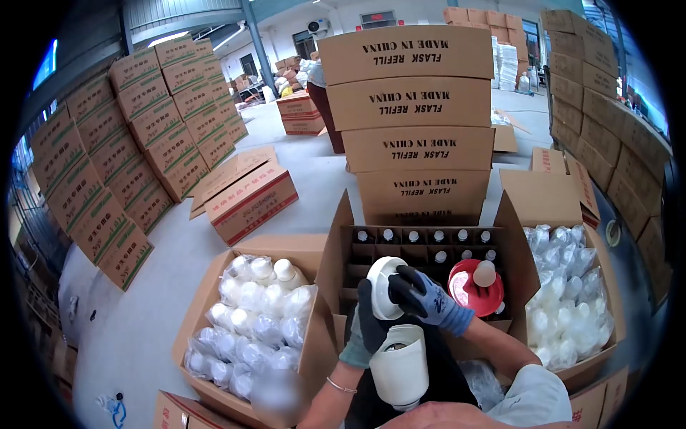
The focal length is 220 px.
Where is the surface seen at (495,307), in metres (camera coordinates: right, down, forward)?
(0.539, 0.333, 0.588)

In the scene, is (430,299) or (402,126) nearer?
(430,299)

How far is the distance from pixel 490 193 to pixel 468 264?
0.479m

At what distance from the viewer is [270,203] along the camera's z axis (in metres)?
1.592

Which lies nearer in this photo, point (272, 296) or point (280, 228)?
point (272, 296)

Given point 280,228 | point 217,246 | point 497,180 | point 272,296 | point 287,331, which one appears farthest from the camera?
point 217,246

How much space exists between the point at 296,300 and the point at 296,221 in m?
0.833

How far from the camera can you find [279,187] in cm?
158.7

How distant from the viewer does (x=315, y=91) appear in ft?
4.376

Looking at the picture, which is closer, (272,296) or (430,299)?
(430,299)

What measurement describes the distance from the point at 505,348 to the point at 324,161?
2.116m

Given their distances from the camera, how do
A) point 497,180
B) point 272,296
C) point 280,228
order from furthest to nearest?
point 280,228 → point 497,180 → point 272,296

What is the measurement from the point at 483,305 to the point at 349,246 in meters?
0.615

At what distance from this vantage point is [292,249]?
1081mm

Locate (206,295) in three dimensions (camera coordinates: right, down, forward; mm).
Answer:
(-638, 382, 823)

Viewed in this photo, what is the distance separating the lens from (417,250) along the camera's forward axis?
0.905m

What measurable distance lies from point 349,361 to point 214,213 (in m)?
1.444

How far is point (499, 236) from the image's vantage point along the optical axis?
0.748m

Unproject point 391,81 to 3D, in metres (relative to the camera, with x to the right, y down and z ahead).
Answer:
(0.186, -0.514, 0.729)

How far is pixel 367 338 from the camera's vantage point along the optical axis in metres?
0.332

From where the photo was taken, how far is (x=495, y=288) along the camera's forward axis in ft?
2.048

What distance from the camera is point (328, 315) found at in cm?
78.0

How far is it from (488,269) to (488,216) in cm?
53.4
